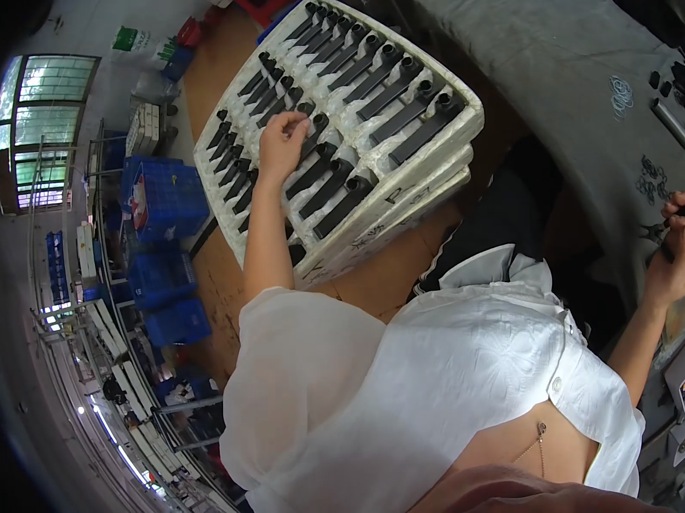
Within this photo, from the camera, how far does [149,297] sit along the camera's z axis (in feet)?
5.33

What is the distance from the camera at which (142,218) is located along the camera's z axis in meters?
1.28

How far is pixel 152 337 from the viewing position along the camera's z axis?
1.66 meters

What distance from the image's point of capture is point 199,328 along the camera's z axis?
5.781 ft

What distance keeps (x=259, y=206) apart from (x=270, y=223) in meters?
0.03

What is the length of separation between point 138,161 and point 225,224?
1.55m

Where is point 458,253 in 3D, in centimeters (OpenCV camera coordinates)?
(19.3, -0.4, 41.4)

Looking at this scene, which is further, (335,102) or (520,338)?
(335,102)

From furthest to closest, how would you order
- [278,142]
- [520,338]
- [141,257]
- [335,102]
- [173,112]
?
[173,112] > [141,257] > [335,102] > [278,142] > [520,338]

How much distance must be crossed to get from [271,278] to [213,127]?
49.8cm

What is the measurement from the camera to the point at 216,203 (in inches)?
22.53

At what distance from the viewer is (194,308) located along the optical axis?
5.804 ft

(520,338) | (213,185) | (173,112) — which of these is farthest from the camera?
(173,112)

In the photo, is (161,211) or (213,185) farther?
(161,211)

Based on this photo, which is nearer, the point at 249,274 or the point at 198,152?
the point at 249,274

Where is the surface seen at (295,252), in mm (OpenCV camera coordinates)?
(-88, -7, 490)

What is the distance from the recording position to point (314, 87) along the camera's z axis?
0.40 metres

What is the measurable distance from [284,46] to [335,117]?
266mm

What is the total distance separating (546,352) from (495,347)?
0.06 metres

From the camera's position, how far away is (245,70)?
0.48 m

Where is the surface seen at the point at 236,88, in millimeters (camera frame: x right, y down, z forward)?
(-272, -404, 511)

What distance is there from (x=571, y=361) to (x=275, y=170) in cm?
41.0

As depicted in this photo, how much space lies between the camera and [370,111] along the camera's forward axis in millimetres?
377
